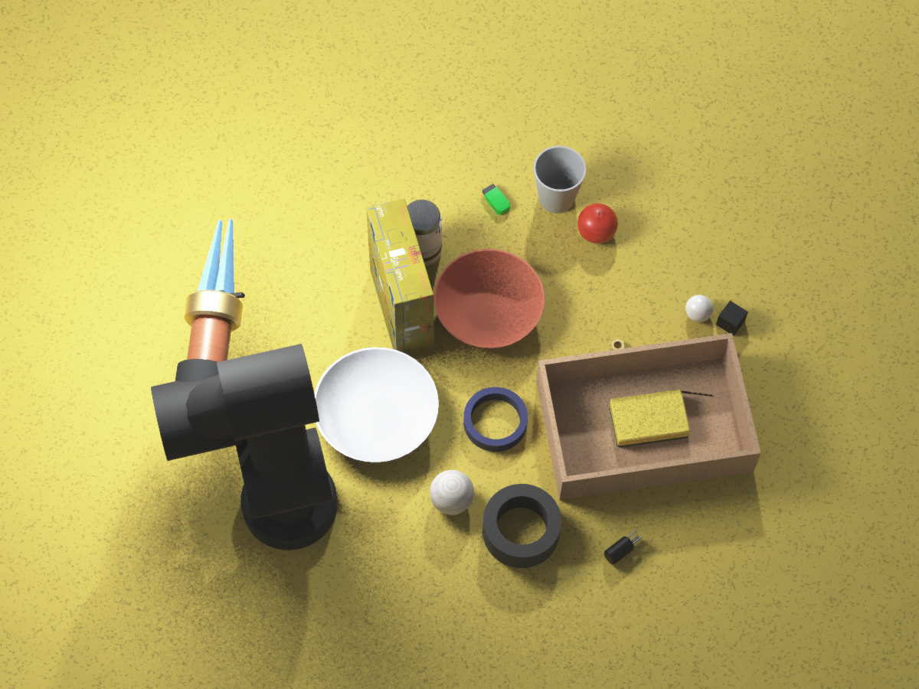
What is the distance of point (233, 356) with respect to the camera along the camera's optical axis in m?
3.142

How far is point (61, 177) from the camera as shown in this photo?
3.276m

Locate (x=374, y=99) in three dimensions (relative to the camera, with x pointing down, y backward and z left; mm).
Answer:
(-405, -3345, 140)

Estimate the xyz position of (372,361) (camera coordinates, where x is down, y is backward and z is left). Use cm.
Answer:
(2.6, -310.9, 13.4)

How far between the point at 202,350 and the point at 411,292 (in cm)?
31.6

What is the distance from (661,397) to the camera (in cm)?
308.8

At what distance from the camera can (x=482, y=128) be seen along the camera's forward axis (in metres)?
3.323

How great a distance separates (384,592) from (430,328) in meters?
0.405

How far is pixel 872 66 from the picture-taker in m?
3.383

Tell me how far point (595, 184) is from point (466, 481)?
584 millimetres

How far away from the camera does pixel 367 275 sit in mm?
3206

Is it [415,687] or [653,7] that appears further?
[653,7]

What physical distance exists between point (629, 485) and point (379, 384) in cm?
41.6

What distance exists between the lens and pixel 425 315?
301.7 centimetres

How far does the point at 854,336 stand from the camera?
3169 mm

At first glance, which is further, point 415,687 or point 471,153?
point 471,153

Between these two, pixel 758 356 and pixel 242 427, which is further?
pixel 758 356

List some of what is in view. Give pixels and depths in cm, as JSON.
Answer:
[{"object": "jar", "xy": [426, 229], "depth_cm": 310.7}]
